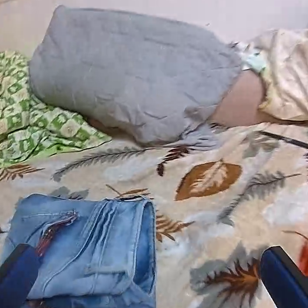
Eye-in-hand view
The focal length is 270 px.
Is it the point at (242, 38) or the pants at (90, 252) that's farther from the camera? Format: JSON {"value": "point at (242, 38)"}
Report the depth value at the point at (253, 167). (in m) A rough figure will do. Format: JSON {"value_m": 0.57}
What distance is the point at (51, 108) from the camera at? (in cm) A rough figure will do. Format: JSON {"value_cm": 72}
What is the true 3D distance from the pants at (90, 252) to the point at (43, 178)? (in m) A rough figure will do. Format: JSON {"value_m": 0.32}
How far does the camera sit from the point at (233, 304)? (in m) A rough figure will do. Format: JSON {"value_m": 0.29}
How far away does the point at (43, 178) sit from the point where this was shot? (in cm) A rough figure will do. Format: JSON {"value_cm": 57}
